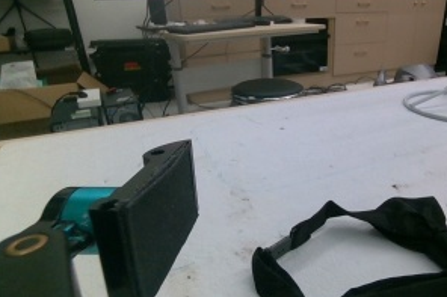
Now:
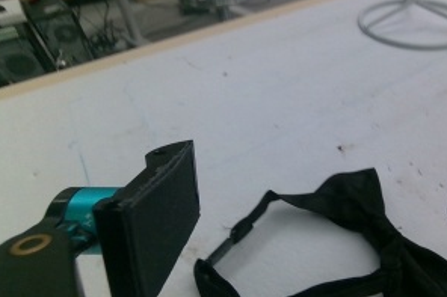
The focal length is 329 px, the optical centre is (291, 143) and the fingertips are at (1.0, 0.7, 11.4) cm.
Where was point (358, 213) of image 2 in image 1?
[421, 228]
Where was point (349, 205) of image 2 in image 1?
[411, 221]
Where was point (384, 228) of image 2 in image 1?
out of view
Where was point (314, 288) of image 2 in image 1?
[381, 281]
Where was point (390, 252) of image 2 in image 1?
out of view
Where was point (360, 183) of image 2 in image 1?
[420, 205]
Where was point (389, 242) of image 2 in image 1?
out of view
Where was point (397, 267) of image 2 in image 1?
out of view
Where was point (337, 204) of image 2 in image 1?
[398, 219]
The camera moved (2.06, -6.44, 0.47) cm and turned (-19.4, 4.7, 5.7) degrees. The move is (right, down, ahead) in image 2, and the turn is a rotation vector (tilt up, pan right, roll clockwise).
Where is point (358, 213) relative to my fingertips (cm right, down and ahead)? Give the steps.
In image 1: (421, 228)
Lens distortion: small
With the camera's turn undone = (421, 228) rotated by (19.4, -4.7, -5.7) degrees = (390, 103)
Shift in y = 103 − 213 = -110 px
Pixels from centre = 103 − 143 = -40 px
Depth = (focal length × move down − pixels from centre × move ahead) ÷ shift = (329 × (-6.44) − (-40) × 0.47) ÷ (-110) = (-2118.76 − (-18.8)) ÷ (-110) = -2099.96 ÷ (-110) = 19.1 cm
Right of the camera = (x − centre x) × depth ÷ focal length = (358 − 291) × 19.1 ÷ 329 = 3.9 cm
Down from the camera = (y − centre y) × depth ÷ focal length = (213 − 143) × 19.1 ÷ 329 = 4.1 cm
Offset = (right, down, depth) − fingertips = (3.9, 4.1, 19.1) − (1.0, 0.7, 11.4) = (2.9, 3.4, 7.7) cm
Is that point where the fingertips would close? no
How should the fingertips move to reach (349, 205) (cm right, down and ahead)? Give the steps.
In image 1: (411, 221)
Lens distortion: small
With the camera's turn undone = (411, 221) rotated by (19.4, -4.7, -5.7) degrees = (381, 97)
Shift in y = 97 − 205 = -108 px
Pixels from centre = 97 − 143 = -46 px
Depth = (focal length × move down − pixels from centre × move ahead) ÷ shift = (329 × (-6.44) − (-46) × 0.47) ÷ (-108) = (-2118.76 − (-21.62)) ÷ (-108) = -2097.14 ÷ (-108) = 19.4 cm
Right of the camera = (x − centre x) × depth ÷ focal length = (349 − 291) × 19.4 ÷ 329 = 3.4 cm
Down from the camera = (y − centre y) × depth ÷ focal length = (205 − 143) × 19.4 ÷ 329 = 3.7 cm
Offset = (right, down, depth) − fingertips = (3.4, 3.7, 19.4) − (1.0, 0.7, 11.4) = (2.4, 3.0, 8.0) cm
Is that point where the fingertips would close? no
